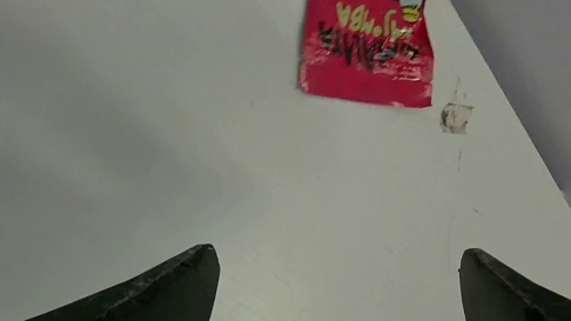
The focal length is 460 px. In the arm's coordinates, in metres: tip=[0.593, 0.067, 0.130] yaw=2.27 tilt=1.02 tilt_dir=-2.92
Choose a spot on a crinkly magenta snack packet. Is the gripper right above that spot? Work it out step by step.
Crinkly magenta snack packet: at (368, 48)
Where the gripper would land: (220, 234)
Offset right in the picture ≈ 0.085 m
Offset up in the picture ≈ 0.105 m
Picture right, in the arm's axes = (cos(yaw), sin(yaw)) = (cos(2.27), sin(2.27)) = (-0.644, 0.765)
Picture up, in the arm's axes = (-sin(yaw), cos(yaw)) = (-0.765, -0.644)
Move = offset right · picture right + offset up · picture up = 0.085 · (-0.644, 0.765) + 0.105 · (-0.765, -0.644) = (-0.135, -0.003) m
Target = tip + move = (0.593, 0.067) + (-0.135, -0.003) = (0.458, 0.064) m
Length of the move = √((-0.135)² + (-0.003)²) = 0.135 m
Lined up (within 0.02 m)? 0.135 ≥ 0.02, so no
